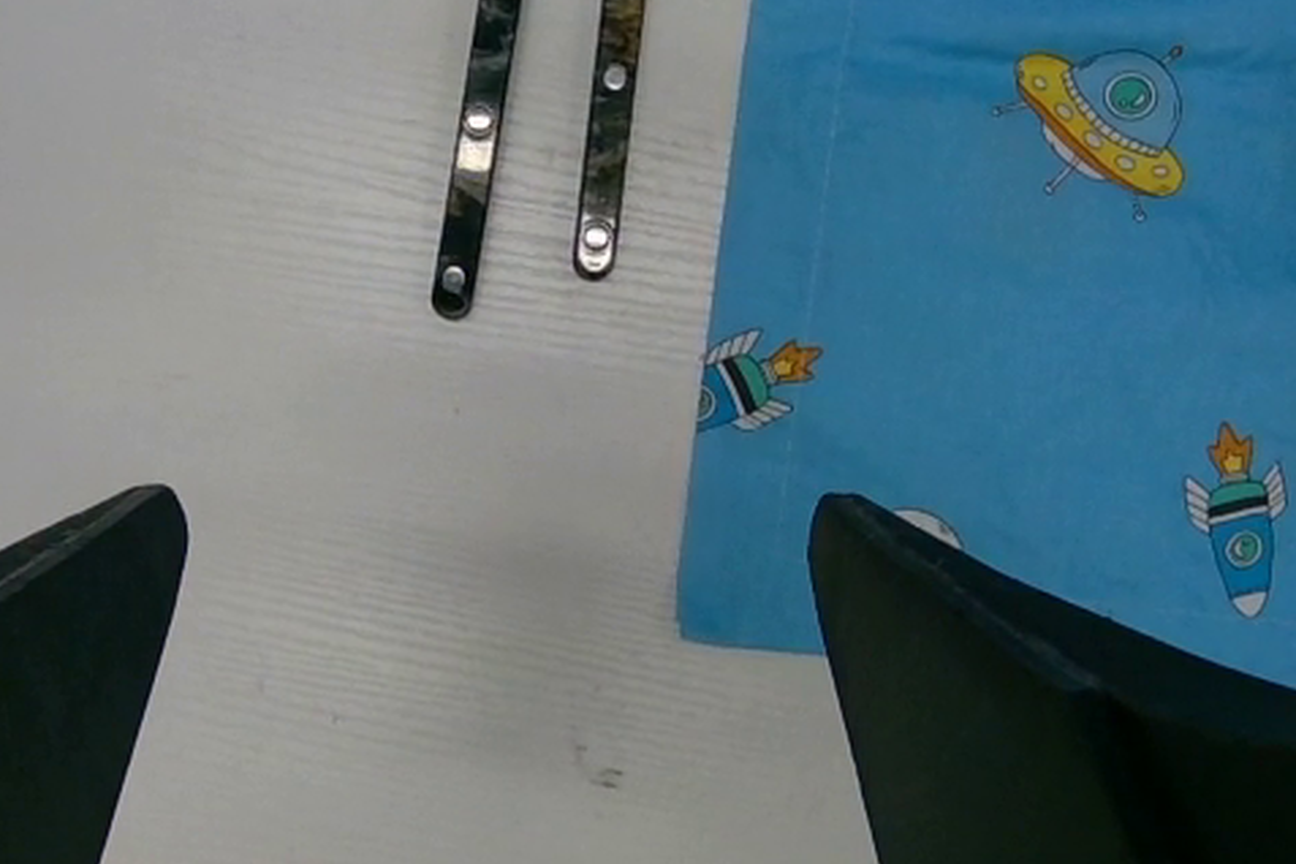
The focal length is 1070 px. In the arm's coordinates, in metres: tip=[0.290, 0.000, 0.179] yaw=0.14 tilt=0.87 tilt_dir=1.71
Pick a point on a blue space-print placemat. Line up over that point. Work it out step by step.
Blue space-print placemat: at (1055, 294)
Spot straight below the gripper: (517, 442)
Offset right in the image ≈ 0.157 m
Offset up in the image ≈ 0.044 m
Image right, in the arm's axes = (cos(yaw), sin(yaw)) = (cos(0.14), sin(0.14)) = (0.990, 0.140)
Image up, in the arm's axes = (-sin(yaw), cos(yaw)) = (-0.140, 0.990)
Move = offset right × image right + offset up × image up = 0.157 × (0.990, 0.140) + 0.044 × (-0.140, 0.990) = (0.149, 0.066) m
Target = tip + move = (0.290, 0.000) + (0.149, 0.066) = (0.439, 0.066) m
Distance to move = √(0.149² + 0.066²) = 0.163 m
Lined up to begin with (within 0.02 m)? 0.163 ≥ 0.02, so no
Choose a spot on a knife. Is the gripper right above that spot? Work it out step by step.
Knife: at (620, 47)
Spot straight below the gripper: (517, 442)
Offset right in the image ≈ 0.029 m
Offset up in the image ≈ 0.114 m
Image right, in the arm's axes = (cos(yaw), sin(yaw)) = (cos(0.14), sin(0.14)) = (0.990, 0.140)
Image up, in the arm's axes = (-sin(yaw), cos(yaw)) = (-0.140, 0.990)
Move = offset right × image right + offset up × image up = 0.029 × (0.990, 0.140) + 0.114 × (-0.140, 0.990) = (0.013, 0.117) m
Target = tip + move = (0.290, 0.000) + (0.013, 0.117) = (0.303, 0.117) m
Distance to move = √(0.013² + 0.117²) = 0.118 m
Lined up (within 0.02 m)? 0.118 ≥ 0.02, so no
